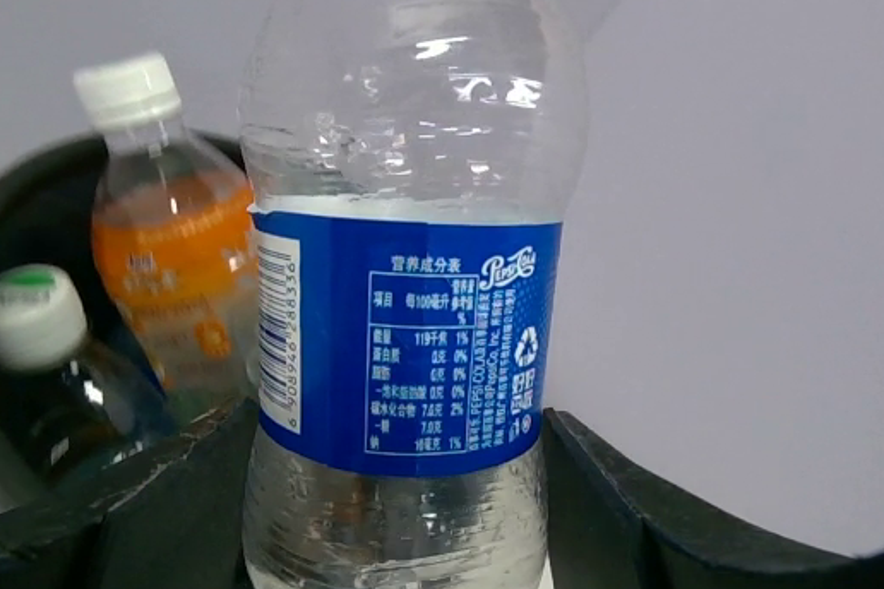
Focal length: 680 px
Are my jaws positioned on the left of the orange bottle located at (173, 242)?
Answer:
no
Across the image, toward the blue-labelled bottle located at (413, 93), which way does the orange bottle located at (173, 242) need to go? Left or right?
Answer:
right
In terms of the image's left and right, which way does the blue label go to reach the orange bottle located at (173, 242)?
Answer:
left
